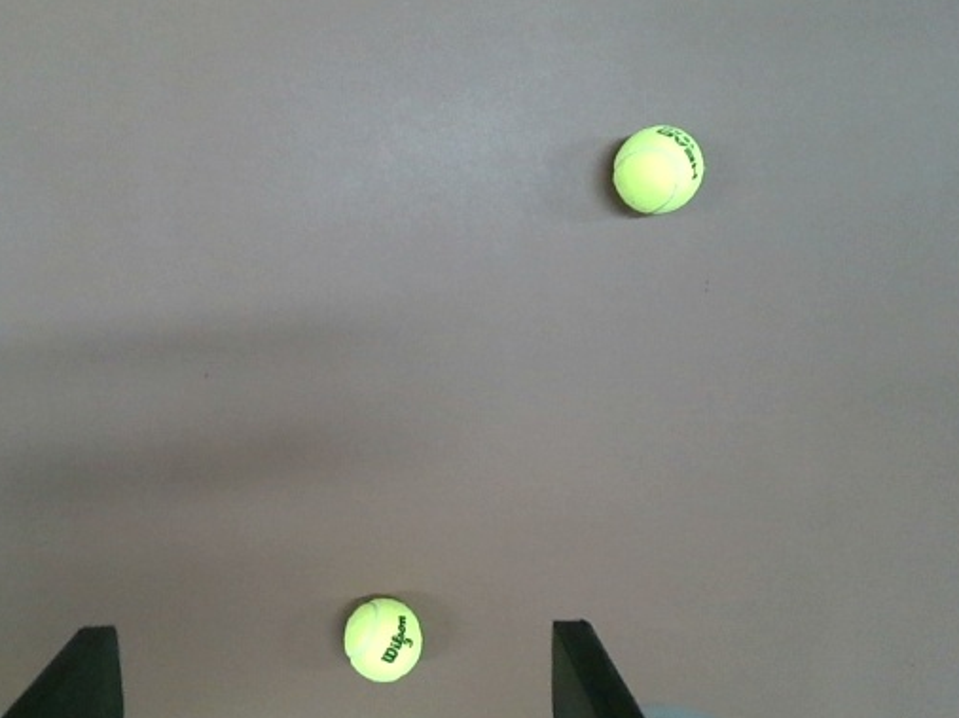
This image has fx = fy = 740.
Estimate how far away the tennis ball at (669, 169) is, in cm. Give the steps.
Real span: about 6.5 cm
Edge pixels: (615, 169), (704, 169)
Span in the image = 704 - 615 = 89 px
Distance = focal length * real span / span in the image = 740 * 6.5 / 89 = 54.0 cm
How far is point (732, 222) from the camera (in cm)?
61.5
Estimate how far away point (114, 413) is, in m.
0.625
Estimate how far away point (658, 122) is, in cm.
59.6
